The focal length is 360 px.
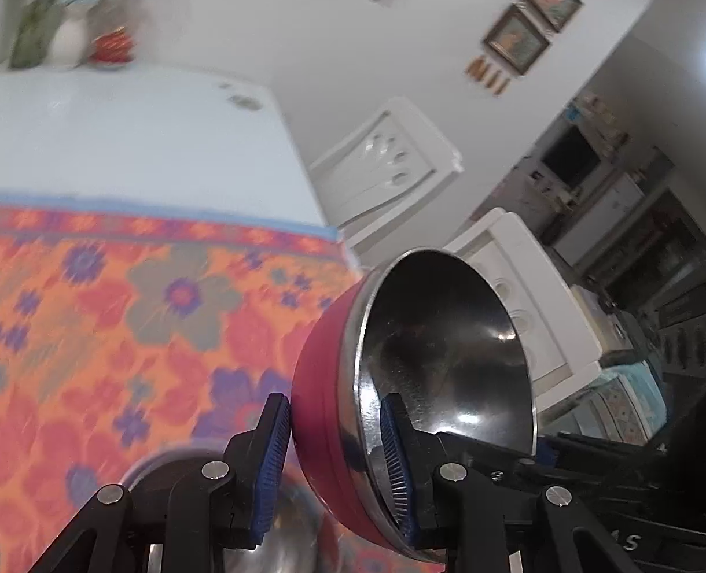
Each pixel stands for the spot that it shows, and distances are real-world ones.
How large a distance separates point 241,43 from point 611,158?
185.48 inches

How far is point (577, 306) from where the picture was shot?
0.49 m

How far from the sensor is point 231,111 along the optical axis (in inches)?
26.32

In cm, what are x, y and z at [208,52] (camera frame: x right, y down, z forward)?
(-36.1, -61.8, 72.5)

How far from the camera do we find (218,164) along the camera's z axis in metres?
0.52

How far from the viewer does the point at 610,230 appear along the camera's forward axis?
4278mm

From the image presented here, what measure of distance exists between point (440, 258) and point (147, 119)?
60.3cm

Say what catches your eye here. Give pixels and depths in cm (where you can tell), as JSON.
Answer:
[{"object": "worktop", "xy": [95, 129], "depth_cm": 42.1}, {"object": "steel bowl", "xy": [274, 551]}, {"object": "floral cloth", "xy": [48, 320], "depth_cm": 22.8}, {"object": "red bowl", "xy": [413, 389], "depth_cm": 16.9}]

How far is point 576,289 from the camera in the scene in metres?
2.65

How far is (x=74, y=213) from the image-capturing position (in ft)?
1.01

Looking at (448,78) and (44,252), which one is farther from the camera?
(448,78)

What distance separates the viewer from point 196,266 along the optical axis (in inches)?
14.09

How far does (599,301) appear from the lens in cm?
291.7

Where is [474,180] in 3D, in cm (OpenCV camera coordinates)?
(52.3, -46.3, 142.7)

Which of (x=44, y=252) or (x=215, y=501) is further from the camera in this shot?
(x=44, y=252)

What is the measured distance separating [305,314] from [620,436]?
172.7 centimetres

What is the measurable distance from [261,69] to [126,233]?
72.2cm
